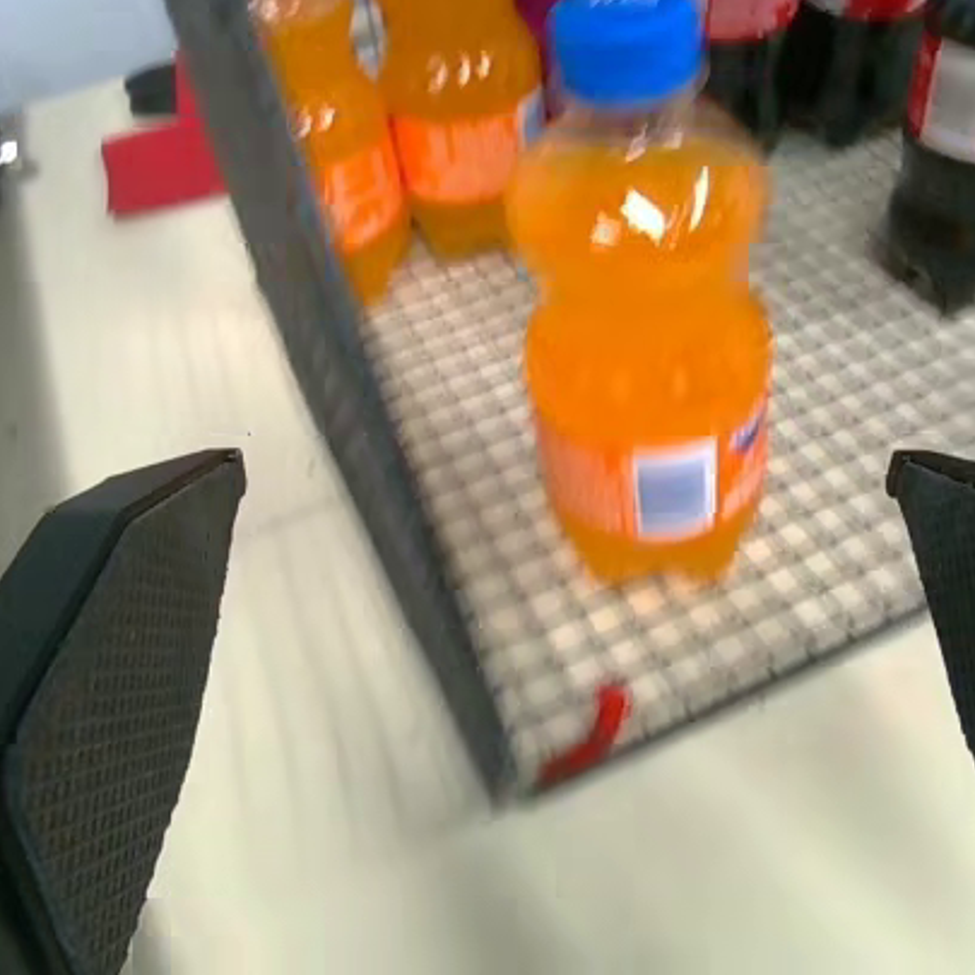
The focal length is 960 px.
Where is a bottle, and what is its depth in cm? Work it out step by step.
Pixel: (636, 203)
Edge pixels: (537, 280), (744, 274)
Apparent span = √((744 - 537)² + (280 - 274)²) = 207 px
Actual span ≈ 4.6 cm
Distance = focal length × actual span / apparent span = 960 × 4.6 / 207 = 21.3 cm
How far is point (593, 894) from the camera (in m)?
0.218
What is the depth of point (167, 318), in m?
0.399
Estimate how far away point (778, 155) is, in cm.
42.9
